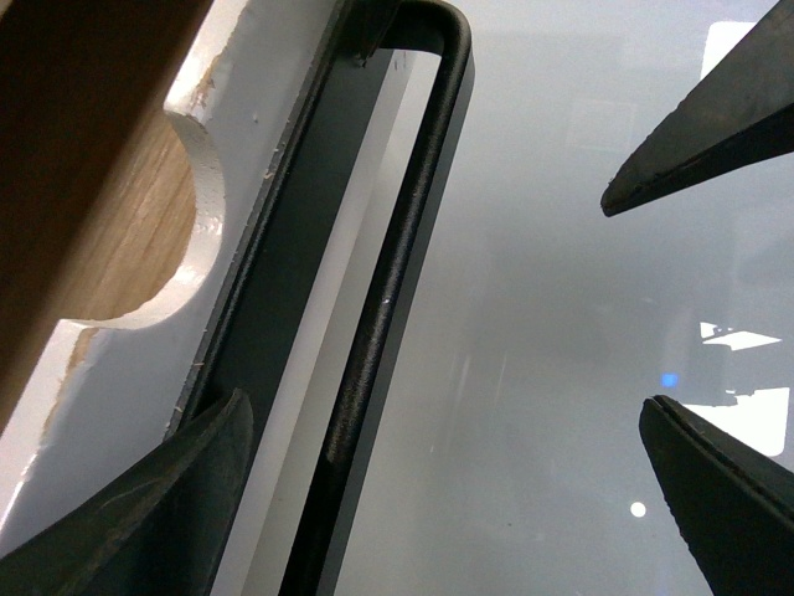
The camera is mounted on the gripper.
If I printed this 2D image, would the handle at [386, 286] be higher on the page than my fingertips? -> yes
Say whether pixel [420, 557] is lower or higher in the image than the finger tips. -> lower
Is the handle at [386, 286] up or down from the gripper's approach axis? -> up
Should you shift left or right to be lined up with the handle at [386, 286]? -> left
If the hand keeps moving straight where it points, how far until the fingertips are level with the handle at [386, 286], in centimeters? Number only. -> 1.2
